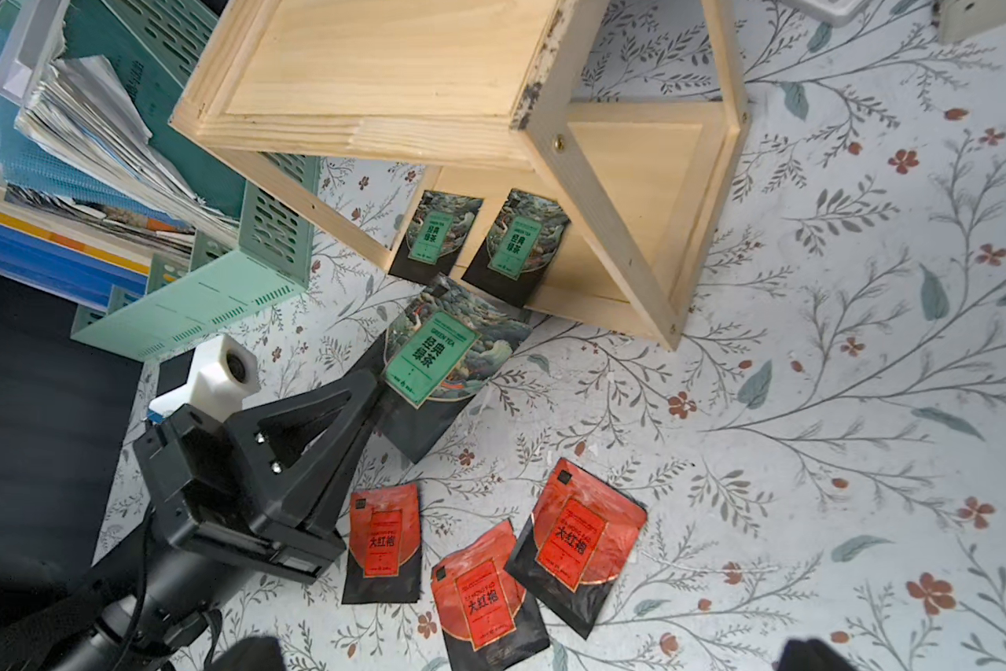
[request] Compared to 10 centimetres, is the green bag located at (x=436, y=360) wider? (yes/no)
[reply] No
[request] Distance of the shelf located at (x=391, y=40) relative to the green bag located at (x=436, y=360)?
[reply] 16.6 centimetres
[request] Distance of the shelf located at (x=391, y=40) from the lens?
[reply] 28.9 centimetres
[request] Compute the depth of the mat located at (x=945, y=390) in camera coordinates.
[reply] 30.1 centimetres
